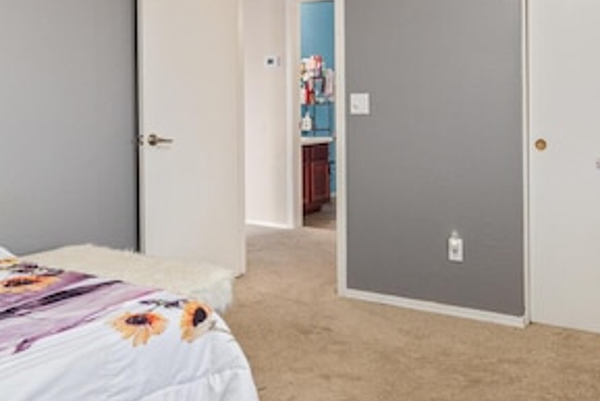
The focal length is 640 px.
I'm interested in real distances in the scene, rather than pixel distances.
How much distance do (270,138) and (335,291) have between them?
7.96 feet

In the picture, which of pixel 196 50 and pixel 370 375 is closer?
pixel 370 375

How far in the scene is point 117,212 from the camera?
3.48 meters

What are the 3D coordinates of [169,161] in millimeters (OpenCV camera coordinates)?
(-718, -231, 3585)

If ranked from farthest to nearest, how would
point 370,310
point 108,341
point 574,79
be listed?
point 370,310, point 574,79, point 108,341

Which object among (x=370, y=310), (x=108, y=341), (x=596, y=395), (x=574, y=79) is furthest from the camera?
(x=370, y=310)

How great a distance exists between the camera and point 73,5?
10.2ft

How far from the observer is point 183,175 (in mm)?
3681

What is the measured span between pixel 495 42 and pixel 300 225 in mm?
3213

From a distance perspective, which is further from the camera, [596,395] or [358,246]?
[358,246]

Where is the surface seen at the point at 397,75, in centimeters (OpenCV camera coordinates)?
(54, -69, 345)

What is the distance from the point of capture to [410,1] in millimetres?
3349

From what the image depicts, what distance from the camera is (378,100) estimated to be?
354cm

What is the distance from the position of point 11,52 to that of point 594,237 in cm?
283

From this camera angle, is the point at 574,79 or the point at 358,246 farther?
the point at 358,246

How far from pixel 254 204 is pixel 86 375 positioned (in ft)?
15.2

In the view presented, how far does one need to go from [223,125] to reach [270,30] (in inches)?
92.6

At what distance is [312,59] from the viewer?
268 inches

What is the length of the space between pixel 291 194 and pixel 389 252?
2442mm

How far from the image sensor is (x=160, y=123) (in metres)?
3.50

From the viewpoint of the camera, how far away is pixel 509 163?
3.18 meters

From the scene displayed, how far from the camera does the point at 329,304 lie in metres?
3.68

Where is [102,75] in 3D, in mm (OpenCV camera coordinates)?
(-1015, -654, 3315)
